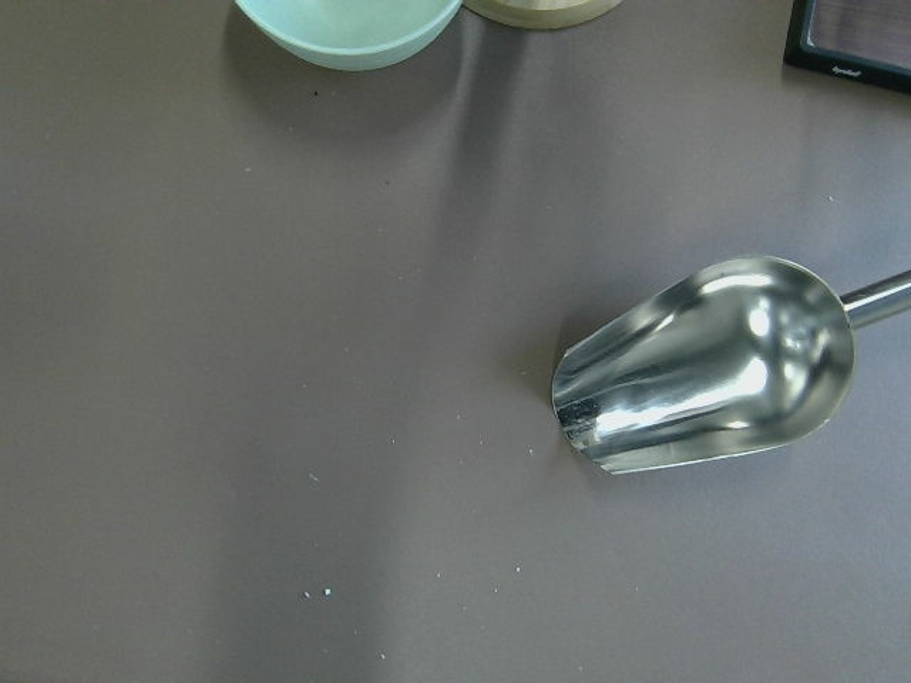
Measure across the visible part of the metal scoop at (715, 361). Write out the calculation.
True span: about 15.0 cm
Edges: (551, 397), (851, 332)
Span in pixels = sqrt((851 - 551)^2 + (397 - 332)^2) = 307 px
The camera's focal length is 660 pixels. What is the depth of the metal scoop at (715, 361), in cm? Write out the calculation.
Distance from the camera = focal length * true span / span in pixels = 660 * 15.0 / 307 = 32.2 cm
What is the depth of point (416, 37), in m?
0.32
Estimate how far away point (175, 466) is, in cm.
35.3
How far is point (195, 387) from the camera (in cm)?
35.7
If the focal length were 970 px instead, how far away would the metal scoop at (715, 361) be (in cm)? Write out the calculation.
Distance from the camera = focal length * true span / span in pixels = 970 * 15.0 / 307 = 47.4 cm
